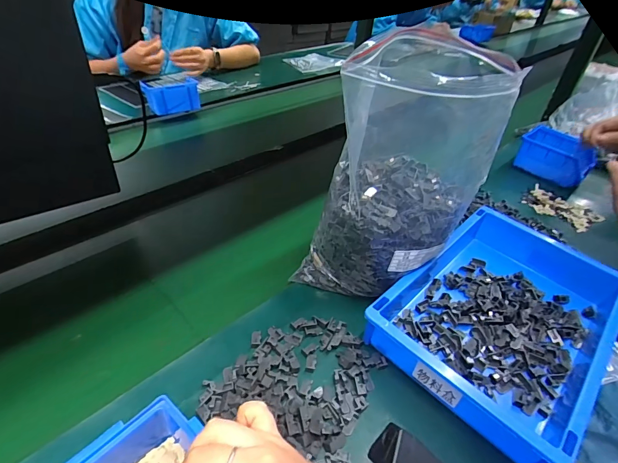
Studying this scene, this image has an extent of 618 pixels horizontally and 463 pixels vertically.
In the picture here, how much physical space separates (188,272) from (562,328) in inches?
19.70

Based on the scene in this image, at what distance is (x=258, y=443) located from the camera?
0.239 m

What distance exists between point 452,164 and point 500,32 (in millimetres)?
2305

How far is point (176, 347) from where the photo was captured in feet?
1.390

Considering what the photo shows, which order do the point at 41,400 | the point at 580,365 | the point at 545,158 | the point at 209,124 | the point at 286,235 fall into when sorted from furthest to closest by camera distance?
the point at 209,124, the point at 545,158, the point at 286,235, the point at 580,365, the point at 41,400

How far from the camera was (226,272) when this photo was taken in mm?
517

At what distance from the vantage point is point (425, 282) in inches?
20.38

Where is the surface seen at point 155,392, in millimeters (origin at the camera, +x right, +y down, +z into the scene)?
(-155, 163, 371)

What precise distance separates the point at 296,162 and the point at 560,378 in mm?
617

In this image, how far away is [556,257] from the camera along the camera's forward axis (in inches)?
20.51

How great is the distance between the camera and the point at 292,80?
1265 mm

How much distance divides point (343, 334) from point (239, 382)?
135 millimetres

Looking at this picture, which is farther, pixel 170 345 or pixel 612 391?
pixel 612 391

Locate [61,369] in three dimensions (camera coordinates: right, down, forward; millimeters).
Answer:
(-265, 148, 393)

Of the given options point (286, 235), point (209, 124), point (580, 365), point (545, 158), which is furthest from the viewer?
point (209, 124)

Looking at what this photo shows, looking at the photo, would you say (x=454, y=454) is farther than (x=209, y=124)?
No

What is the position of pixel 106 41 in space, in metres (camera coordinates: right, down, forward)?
(-0.667, -0.626, 1.211)

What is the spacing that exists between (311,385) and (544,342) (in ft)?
0.954

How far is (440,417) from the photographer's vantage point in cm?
38.5

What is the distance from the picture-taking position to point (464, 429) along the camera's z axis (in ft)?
1.228

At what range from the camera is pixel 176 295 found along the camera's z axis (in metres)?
0.484

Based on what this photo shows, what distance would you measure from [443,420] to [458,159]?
296mm

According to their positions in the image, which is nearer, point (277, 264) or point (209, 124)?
point (277, 264)
